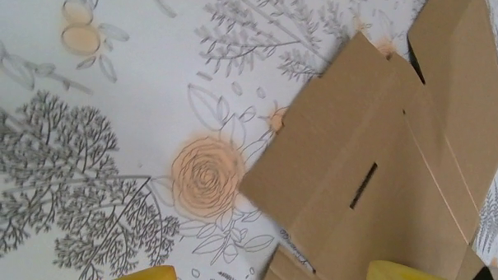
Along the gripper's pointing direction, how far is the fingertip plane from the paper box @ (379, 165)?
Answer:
14 cm.
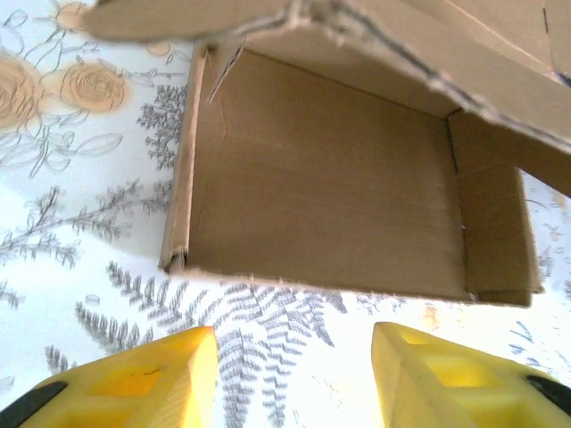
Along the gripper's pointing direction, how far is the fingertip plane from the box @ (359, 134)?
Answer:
16 cm.
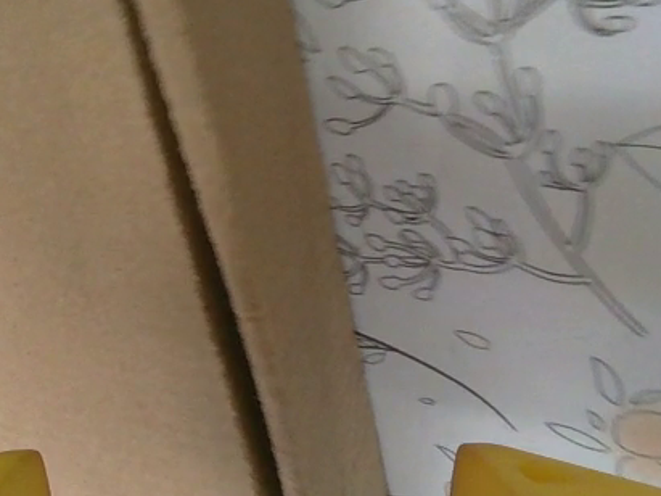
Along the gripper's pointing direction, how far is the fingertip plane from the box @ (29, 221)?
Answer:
3 cm.
